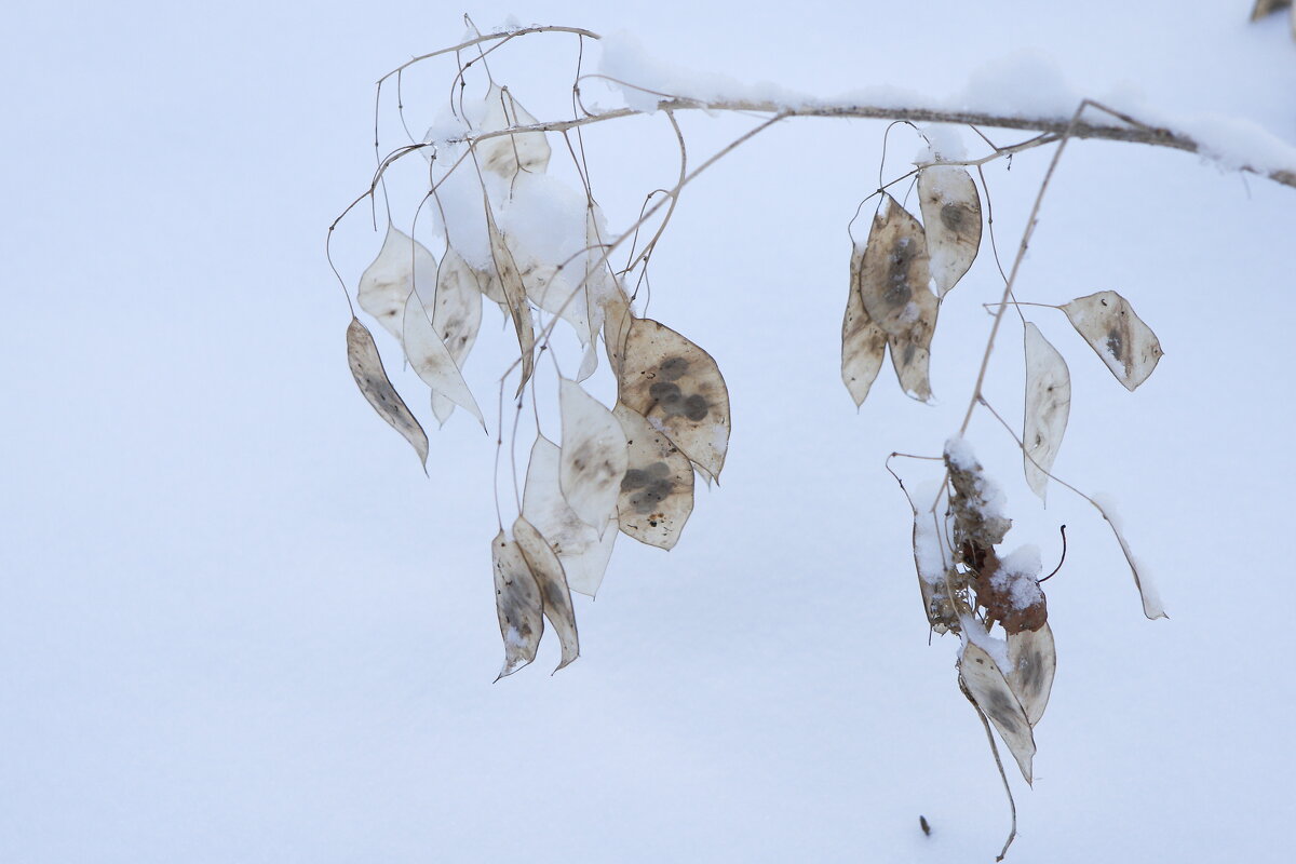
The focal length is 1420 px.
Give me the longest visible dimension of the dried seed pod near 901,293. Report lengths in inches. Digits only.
2.3

